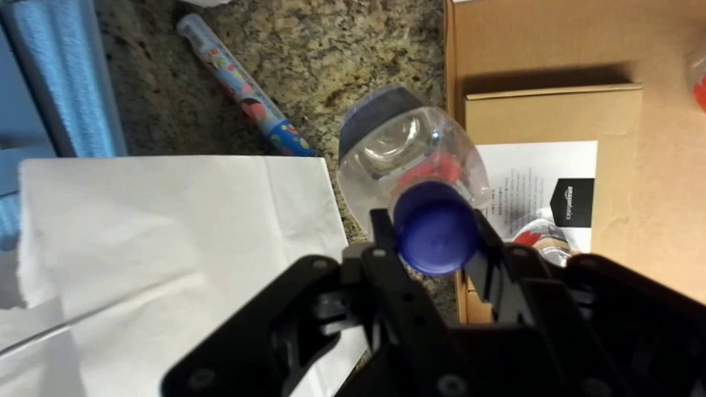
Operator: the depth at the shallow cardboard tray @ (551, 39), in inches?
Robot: About 16.2in from the camera.
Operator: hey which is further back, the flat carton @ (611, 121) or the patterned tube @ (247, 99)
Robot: the patterned tube
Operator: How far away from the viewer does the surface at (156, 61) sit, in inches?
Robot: Approximately 17.7in.
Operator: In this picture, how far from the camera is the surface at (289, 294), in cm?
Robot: 10.6cm.
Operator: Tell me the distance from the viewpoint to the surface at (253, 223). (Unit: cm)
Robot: 32.1cm from the camera.
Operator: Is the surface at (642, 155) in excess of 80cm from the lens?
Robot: no
